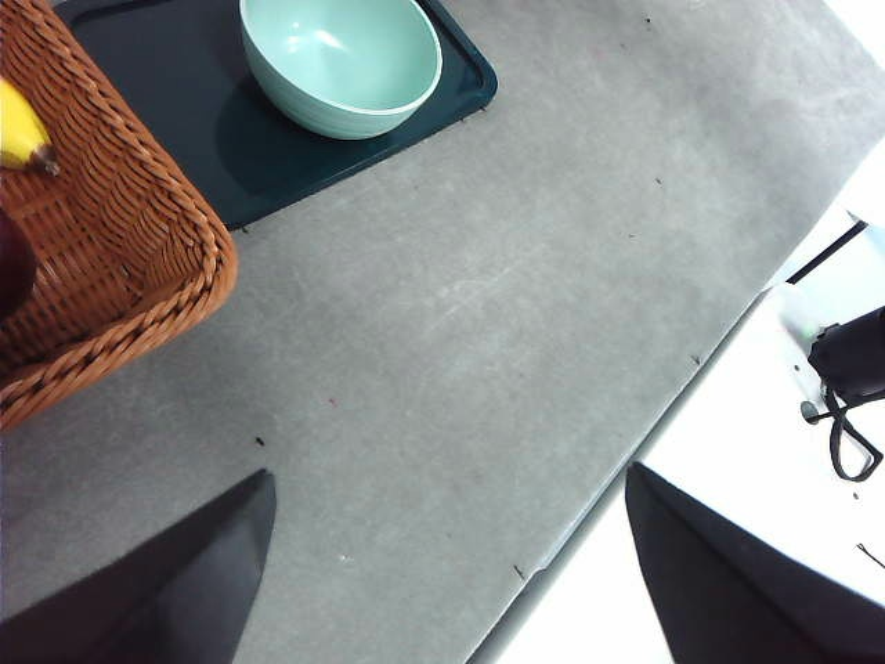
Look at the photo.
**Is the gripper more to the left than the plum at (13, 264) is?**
no

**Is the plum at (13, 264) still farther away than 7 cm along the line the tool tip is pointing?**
yes

